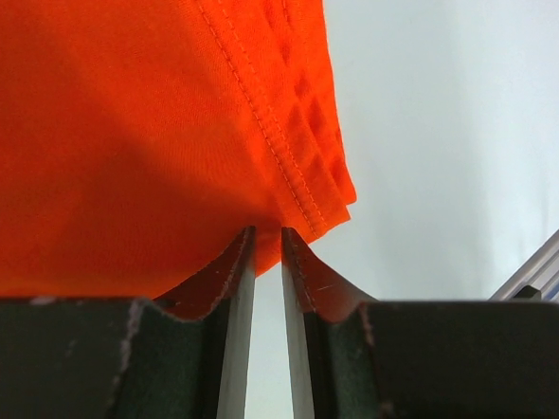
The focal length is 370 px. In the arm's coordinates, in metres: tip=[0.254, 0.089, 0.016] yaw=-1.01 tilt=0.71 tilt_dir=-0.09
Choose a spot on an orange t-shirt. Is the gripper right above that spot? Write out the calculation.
Orange t-shirt: pixel (149, 105)
Where the gripper would land: (267, 235)
Gap right in the picture ≈ -0.041 m
Gap up in the picture ≈ 0.054 m
Picture right, in the arm's axes = (cos(yaw), sin(yaw)) = (cos(-1.01), sin(-1.01)) = (0.532, -0.847)
Picture up, in the arm's axes = (-sin(yaw), cos(yaw)) = (0.847, 0.532)
Move = gap right * picture right + gap up * picture up = -0.041 * (0.532, -0.847) + 0.054 * (0.847, 0.532) = (0.024, 0.063) m
Target = tip + move = (0.254, 0.089) + (0.024, 0.063) = (0.278, 0.152) m
Distance to move = sqrt(0.024^2 + 0.063^2) = 0.067 m
Lined up (within 0.02 m)? 0.067 >= 0.02, so no
